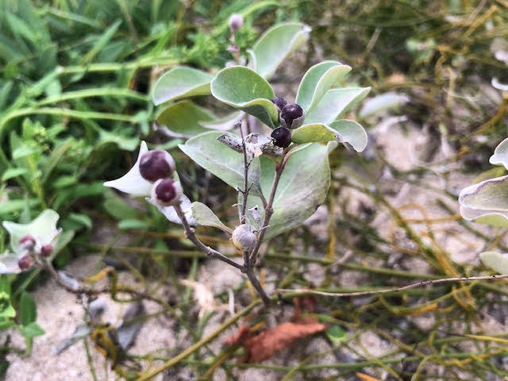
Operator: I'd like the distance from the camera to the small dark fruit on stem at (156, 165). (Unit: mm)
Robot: 135
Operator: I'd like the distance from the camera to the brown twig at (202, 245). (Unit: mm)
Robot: 147
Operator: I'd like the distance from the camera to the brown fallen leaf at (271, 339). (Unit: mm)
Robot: 186
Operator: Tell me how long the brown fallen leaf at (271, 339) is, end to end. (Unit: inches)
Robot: 1
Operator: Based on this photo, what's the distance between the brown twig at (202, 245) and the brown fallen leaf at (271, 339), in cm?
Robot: 5
